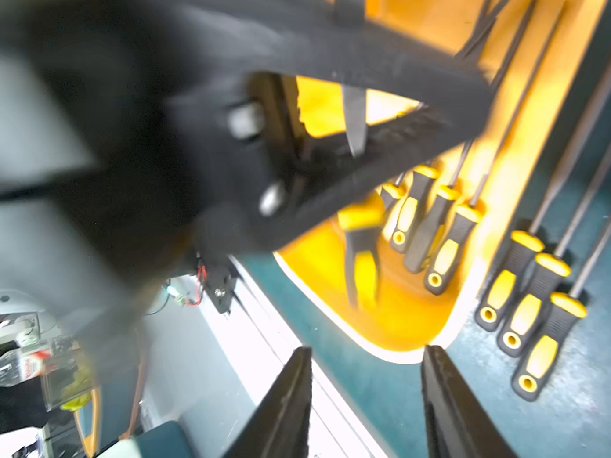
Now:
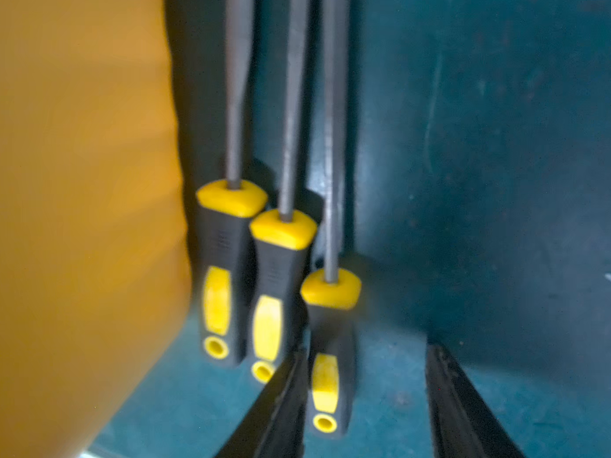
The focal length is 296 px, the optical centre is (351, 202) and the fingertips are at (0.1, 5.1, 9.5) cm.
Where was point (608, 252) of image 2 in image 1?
out of view
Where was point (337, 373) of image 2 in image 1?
[554, 351]
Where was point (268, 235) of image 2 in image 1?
[545, 263]
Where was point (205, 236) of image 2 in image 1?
[508, 254]
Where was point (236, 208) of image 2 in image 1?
[527, 249]
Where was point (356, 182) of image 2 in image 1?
[601, 253]
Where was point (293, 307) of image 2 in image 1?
[542, 308]
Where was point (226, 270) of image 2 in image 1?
[514, 275]
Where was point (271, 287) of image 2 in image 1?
[537, 291]
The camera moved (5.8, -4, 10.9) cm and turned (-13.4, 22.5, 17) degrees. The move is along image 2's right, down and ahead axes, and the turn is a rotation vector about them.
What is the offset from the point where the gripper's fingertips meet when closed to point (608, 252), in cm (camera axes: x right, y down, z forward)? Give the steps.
In image 1: out of view, so can't triangulate
Estimated depth ~ 7.7 cm
Right of the camera = (x - centre x) * depth / focal length = (608 - 351) * 7.7 / 296 = 6.7 cm
Down from the camera = (y - centre y) * depth / focal length = (252 - 202) * 7.7 / 296 = 1.3 cm
Offset = (right, down, depth) - fingertips = (6.7, 1.3, 7.7) - (0.1, 5.1, 9.5) = (6.6, -3.8, -1.8) cm
Between the fingers? no
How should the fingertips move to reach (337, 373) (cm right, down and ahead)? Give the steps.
In image 1: (554, 351)
Lens distortion: small
With the camera's turn undone = (554, 351) rotated by (13.4, -22.5, -17) degrees = (425, 220)
Disparity in y = 220 - 373 = -153 px
Pixels from centre = 220 - 202 = 18 px
Depth = (focal length * move down - pixels from centre * move ahead) / disparity = (296 * (-4) - 18 * 10.9) / (-153) = (-1184 - 196.2) / (-153) = -1380.2 / (-153) = 9.0 cm
Right of the camera ~ -0.4 cm
Down from the camera ~ 4.9 cm
Offset = (right, down, depth) - fingertips = (-0.4, 4.9, 9.0) - (0.1, 5.1, 9.5) = (-0.5, -0.2, -0.5) cm
Between the fingers? yes
